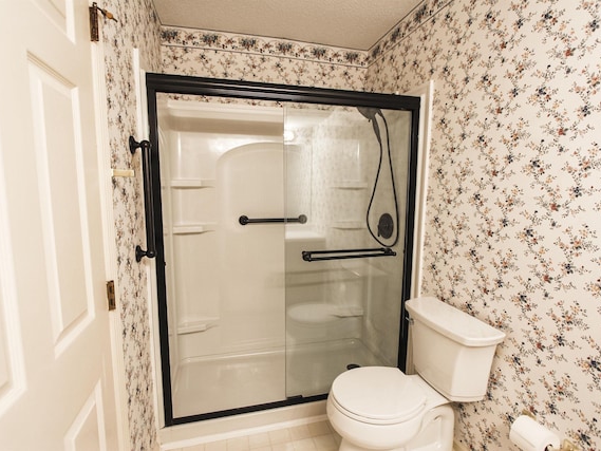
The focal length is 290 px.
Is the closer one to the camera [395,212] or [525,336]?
[525,336]

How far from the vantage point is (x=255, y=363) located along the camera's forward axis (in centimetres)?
227

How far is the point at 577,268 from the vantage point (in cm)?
99

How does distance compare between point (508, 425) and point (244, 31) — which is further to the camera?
point (244, 31)

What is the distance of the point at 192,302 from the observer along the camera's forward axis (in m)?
2.33

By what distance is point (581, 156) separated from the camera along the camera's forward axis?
3.18ft

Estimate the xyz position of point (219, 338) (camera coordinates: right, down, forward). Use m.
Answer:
(-0.67, 0.93, 2.40)

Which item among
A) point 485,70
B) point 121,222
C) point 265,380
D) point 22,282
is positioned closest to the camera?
point 22,282

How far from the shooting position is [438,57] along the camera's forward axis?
1.59 meters

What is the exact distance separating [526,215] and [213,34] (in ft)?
7.25

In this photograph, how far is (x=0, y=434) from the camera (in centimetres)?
47

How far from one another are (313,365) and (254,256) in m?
0.98

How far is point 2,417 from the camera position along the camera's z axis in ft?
1.57

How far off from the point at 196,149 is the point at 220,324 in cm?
142

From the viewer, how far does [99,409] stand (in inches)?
34.7

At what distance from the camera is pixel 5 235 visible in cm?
50

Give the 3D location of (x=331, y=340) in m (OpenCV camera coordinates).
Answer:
(0.20, 0.75, 1.90)

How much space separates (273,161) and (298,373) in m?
1.58

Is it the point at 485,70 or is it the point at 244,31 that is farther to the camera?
the point at 244,31

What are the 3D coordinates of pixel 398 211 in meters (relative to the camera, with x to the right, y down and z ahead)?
(0.62, -0.09, 1.84)

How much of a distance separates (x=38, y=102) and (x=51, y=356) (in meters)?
0.54

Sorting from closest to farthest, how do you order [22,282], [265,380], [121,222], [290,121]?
[22,282]
[121,222]
[290,121]
[265,380]

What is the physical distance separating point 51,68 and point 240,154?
5.62ft
